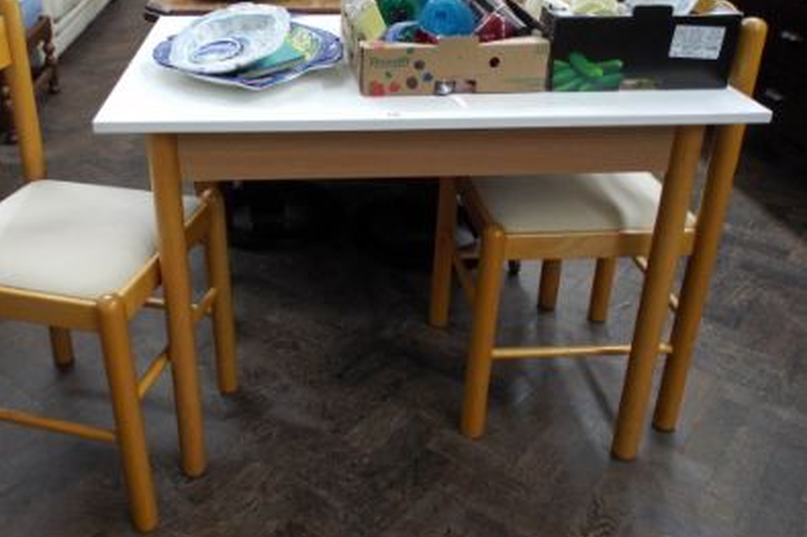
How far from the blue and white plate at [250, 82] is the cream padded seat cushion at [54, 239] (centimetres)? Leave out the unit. 50.5
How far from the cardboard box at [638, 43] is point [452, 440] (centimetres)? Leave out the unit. 95.5
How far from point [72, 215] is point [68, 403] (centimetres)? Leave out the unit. 52.3
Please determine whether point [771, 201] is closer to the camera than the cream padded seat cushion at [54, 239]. nope
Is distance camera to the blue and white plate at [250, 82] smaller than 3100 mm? yep
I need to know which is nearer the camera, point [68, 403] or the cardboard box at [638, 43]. cardboard box at [638, 43]
